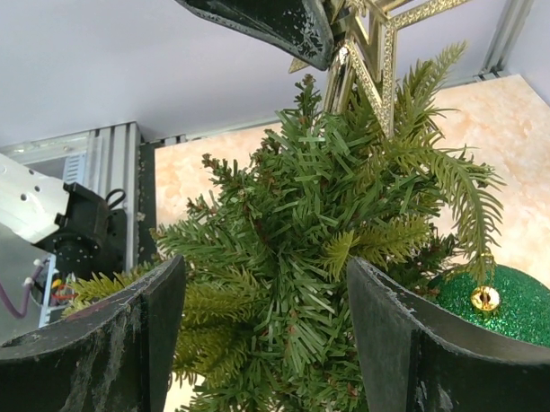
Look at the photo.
Query: Distance of the spot at pixel (x=306, y=175) from the lens? A rough figure will do.
Result: about 18 cm
Query: Compute the depth of the spot at pixel (x=36, y=111) in camera coordinates. A rough figure will do.
Result: about 69 cm
Query: Report the depth value at the spot at pixel (x=47, y=315). A rough figure will do.
Result: about 53 cm
Query: Estimate the camera's range to the spot at pixel (x=288, y=104). A rough figure will do.
Result: about 79 cm
Query: How far into the scene is the spot at pixel (x=464, y=407), counting from the camera? A rough figure will do.
Result: about 6 cm
